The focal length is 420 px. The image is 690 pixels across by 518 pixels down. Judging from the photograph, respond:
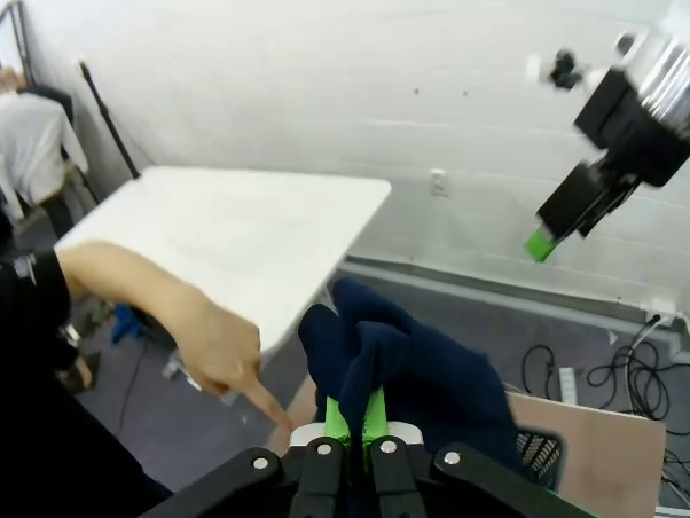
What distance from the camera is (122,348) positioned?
6.992 feet

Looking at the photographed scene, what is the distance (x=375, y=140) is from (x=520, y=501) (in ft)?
5.280

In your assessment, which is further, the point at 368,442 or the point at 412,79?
the point at 412,79

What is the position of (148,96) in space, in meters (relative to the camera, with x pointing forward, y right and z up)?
(2.066, -1.117, 0.933)

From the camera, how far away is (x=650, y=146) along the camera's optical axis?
8.99 inches

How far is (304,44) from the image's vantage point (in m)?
1.421

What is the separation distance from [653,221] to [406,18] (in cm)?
110.2

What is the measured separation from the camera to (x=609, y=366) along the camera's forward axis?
1394 millimetres

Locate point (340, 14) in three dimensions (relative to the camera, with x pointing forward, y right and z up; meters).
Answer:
(1.268, -0.012, 0.848)

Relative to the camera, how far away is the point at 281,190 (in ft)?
3.882

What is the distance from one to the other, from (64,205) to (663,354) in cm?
352.6

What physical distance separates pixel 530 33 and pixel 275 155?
127.0 centimetres

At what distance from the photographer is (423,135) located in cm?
147.3

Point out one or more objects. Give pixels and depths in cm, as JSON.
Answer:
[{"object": "navy cloth", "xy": [421, 375], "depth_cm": 15.0}, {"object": "white table", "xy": [226, 230], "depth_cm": 109.8}]

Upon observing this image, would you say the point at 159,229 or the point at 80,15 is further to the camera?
the point at 80,15

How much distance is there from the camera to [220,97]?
1.823 metres

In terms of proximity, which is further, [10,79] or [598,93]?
[10,79]

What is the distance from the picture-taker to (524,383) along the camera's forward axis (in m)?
1.467
